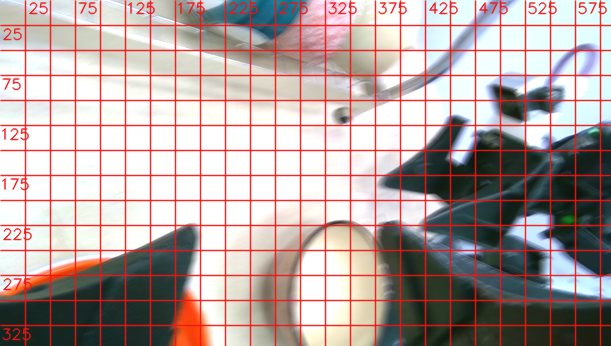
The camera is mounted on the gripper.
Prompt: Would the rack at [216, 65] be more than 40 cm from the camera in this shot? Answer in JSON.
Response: {"value": false}

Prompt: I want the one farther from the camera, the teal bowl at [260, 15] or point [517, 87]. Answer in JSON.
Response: {"value": "point [517, 87]"}

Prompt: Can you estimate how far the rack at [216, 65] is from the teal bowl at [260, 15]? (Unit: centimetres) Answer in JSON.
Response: {"value_cm": 4.8}

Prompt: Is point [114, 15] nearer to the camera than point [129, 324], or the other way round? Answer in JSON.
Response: {"value": "point [129, 324]"}

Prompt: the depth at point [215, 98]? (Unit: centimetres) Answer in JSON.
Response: {"value_cm": 29.3}

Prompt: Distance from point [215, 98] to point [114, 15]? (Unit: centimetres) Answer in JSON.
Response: {"value_cm": 9.8}

